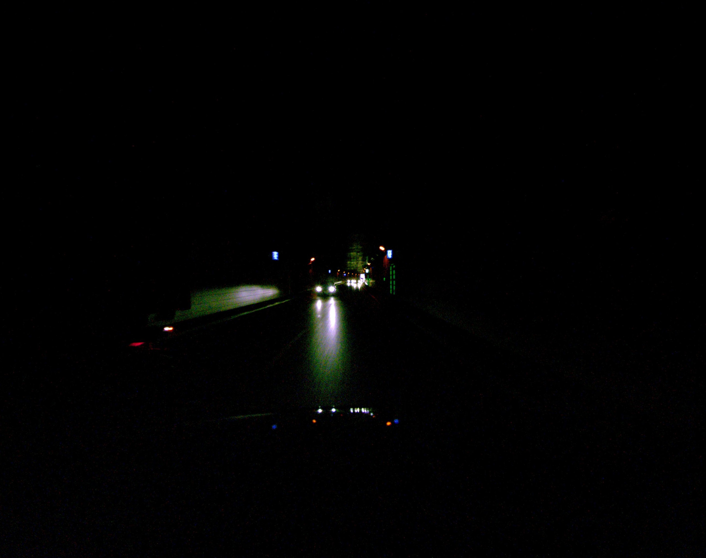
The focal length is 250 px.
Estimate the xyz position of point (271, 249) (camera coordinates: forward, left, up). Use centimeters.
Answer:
(1778, 591, 230)

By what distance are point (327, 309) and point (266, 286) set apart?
5.75m

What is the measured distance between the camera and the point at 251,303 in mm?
14448

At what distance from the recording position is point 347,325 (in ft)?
29.6

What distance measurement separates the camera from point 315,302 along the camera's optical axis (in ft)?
59.0

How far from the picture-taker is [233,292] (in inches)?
489

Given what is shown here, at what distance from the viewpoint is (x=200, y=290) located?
383 inches

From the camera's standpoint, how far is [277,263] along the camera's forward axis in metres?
19.5

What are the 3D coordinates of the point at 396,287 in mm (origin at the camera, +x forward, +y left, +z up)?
(17408, -2945, -419)

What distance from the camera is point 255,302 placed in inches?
593

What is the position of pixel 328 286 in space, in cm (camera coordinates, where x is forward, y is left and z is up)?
(2440, 259, -48)

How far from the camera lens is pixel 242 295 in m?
13.4

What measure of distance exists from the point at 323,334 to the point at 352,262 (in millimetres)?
38284

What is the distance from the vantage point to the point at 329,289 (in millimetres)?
24064

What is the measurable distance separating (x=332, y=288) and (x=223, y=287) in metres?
13.6
